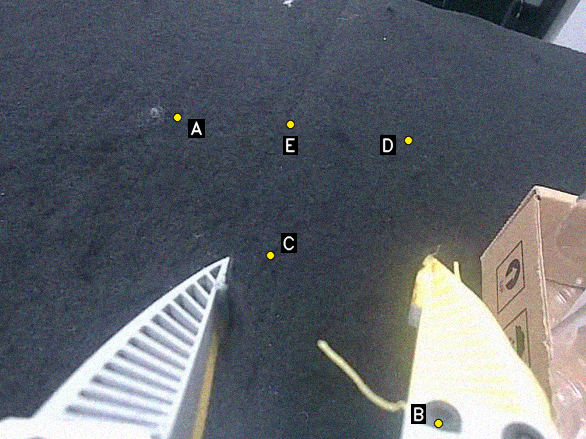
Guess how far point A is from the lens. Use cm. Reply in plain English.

About 27.3 centimetres from the camera.

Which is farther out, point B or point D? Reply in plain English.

Point D sits farther back.

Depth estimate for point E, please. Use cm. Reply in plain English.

That's 28.1 centimetres.

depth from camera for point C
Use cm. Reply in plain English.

22.2 centimetres, roughly.

